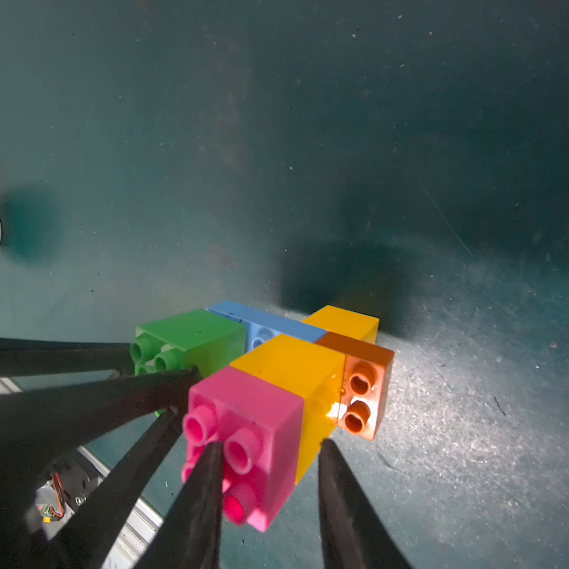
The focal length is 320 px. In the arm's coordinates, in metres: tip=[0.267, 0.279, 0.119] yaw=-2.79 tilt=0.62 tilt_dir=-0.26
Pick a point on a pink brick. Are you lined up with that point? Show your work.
Pink brick: pixel (244, 399)
Where the gripper would land if it went straight down: (264, 461)
Error right in the picture ≈ -0.007 m
Error up in the picture ≈ 0.016 m
Picture right, in the arm's axes = (cos(yaw), sin(yaw)) = (cos(-2.79), sin(-2.79)) = (-0.939, -0.344)
Picture up, in the arm's axes = (-sin(yaw), cos(yaw)) = (0.344, -0.939)
Move = error right × picture right + error up × picture up = -0.007 × (-0.939, -0.344) + 0.016 × (0.344, -0.939) = (0.012, -0.013) m
New position = tip + move = (0.267, 0.279) + (0.012, -0.013) = (0.279, 0.266) m
Distance to move = √(0.012² + (-0.013)²) = 0.018 m
Lined up (within 0.02 m)? 0.018 < 0.02, so yes
